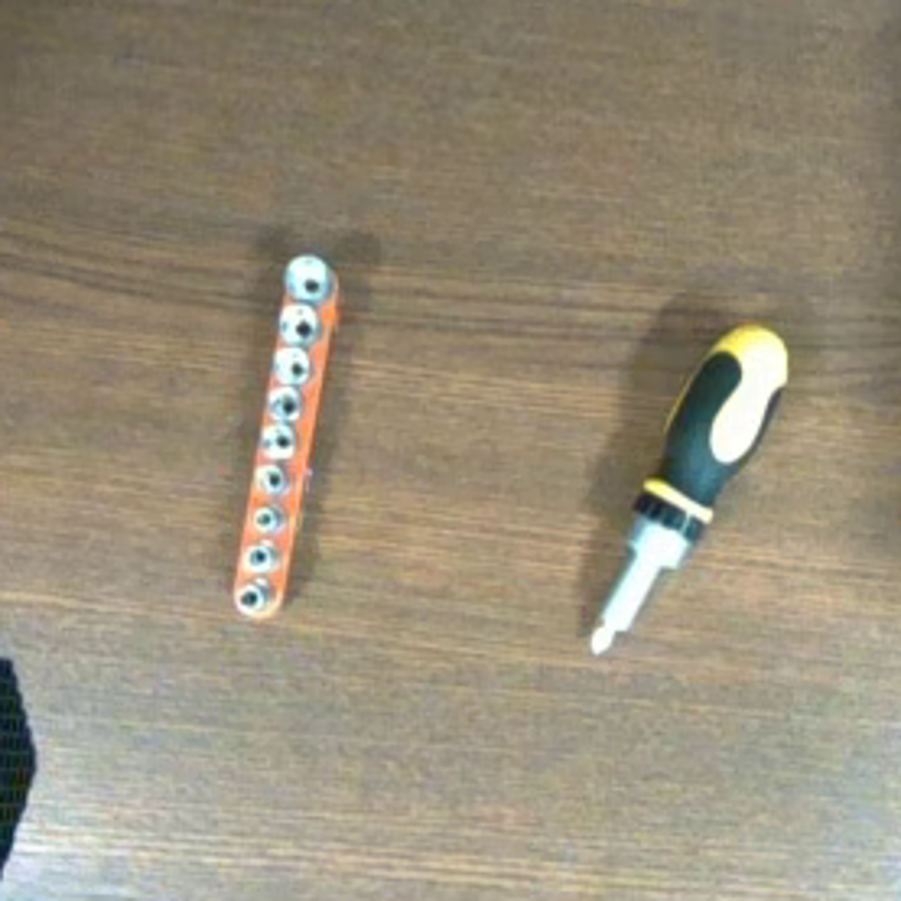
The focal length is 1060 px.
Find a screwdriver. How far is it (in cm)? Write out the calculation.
Pixel: (720, 414)
Edges: (602, 653), (764, 330)
Apparent size = sqrt((764 - 602)^2 + (653 - 330)^2) = 361 px
Real size ≈ 12.0 cm
Depth = focal length * real size / apparent size = 1060 * 12.0 / 361 = 35.2 cm
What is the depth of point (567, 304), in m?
0.381
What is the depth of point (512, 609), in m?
0.357
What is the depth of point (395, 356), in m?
0.375
